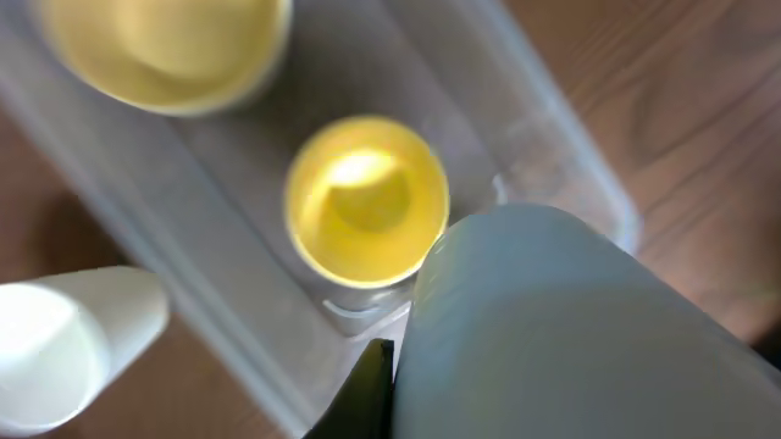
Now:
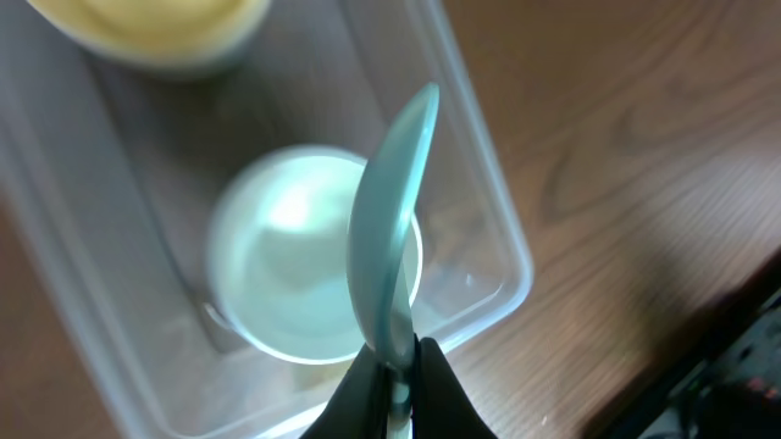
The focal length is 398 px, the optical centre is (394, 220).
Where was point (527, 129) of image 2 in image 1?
[601, 64]
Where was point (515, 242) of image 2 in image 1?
[603, 195]
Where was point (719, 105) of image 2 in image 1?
out of view
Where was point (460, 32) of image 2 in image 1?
out of view
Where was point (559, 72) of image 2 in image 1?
out of view
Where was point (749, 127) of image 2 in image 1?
out of view
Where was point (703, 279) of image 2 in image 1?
out of view
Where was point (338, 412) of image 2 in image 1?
on the gripper
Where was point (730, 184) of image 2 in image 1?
out of view
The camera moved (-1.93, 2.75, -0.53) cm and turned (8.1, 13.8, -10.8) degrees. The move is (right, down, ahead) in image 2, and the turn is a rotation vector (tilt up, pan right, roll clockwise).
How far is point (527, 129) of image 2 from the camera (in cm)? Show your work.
Same point in image 1: (601, 64)
Lens distortion: small
Without the rotation = (601, 64) rotated by (-8.1, -13.8, 10.8) degrees = (503, 164)
Parallax in y = 164 - 129 = 35 px
Pixels from centre = 164 - 220 = -56 px
Depth = (focal length × move down - pixels from centre × move ahead) / parallax = (398 × 2.75 - (-56) × (-0.53)) / 35 = (1094.5 - 29.68) / 35 = 1064.82 / 35 = 30.4 cm
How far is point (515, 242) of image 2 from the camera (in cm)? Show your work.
Same point in image 1: (603, 195)
Lens distortion: small
Without the rotation = (603, 195) rotated by (-8.1, -13.8, 10.8) degrees = (490, 279)
Parallax in y = 279 - 242 = 37 px
Pixels from centre = 279 - 220 = 59 px
Depth = (focal length × move down - pixels from centre × move ahead) / parallax = (398 × 2.75 - 59 × (-0.53)) / 37 = (1094.5 - (-31.27)) / 37 = 1125.77 / 37 = 30.4 cm
